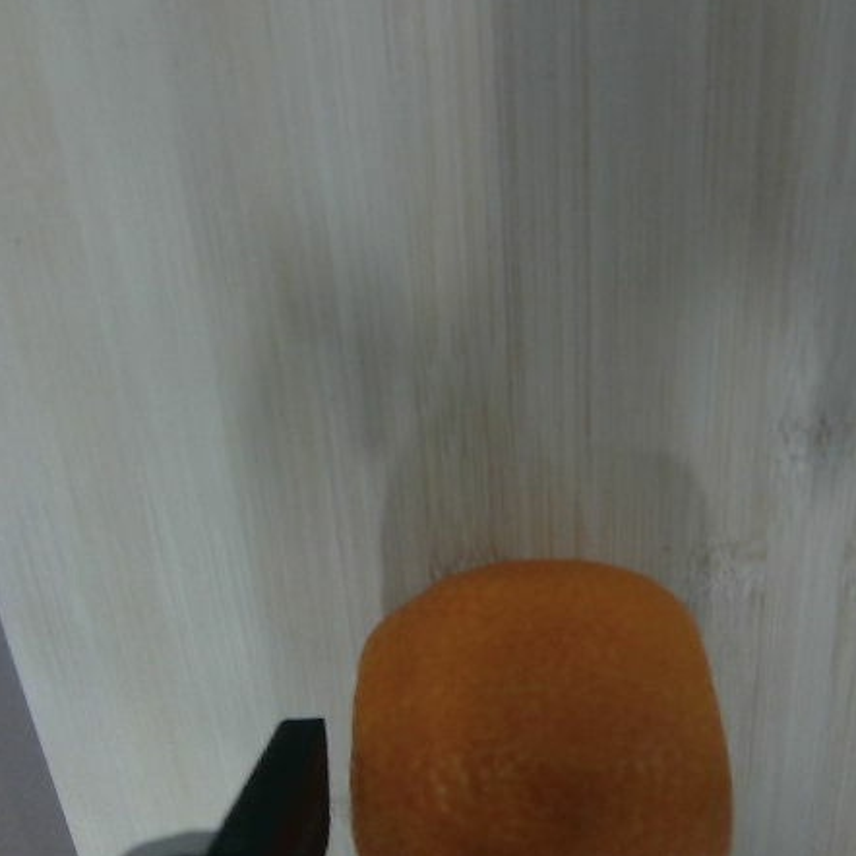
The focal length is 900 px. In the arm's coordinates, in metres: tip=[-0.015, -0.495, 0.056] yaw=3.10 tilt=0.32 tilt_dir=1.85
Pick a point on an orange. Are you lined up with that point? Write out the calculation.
Orange: at (539, 740)
Where the gripper would land: (593, 741)
Offset right in the image: about -0.012 m
Offset up in the image: about 0.015 m
Image right, in the arm's axes = (cos(yaw), sin(yaw)) = (cos(3.10), sin(3.10)) = (-0.999, 0.042)
Image up, in the arm's axes = (-sin(yaw), cos(yaw)) = (-0.042, -0.999)
Move = offset right * image right + offset up * image up = -0.012 * (-0.999, 0.042) + 0.015 * (-0.042, -0.999) = (0.011, -0.015) m
Target = tip + move = (-0.015, -0.495) + (0.011, -0.015) = (-0.004, -0.510) m
Distance to move = sqrt(0.011^2 + (-0.015)^2) = 0.019 m
Lined up (within 0.02 m)? 0.019 < 0.02, so yes
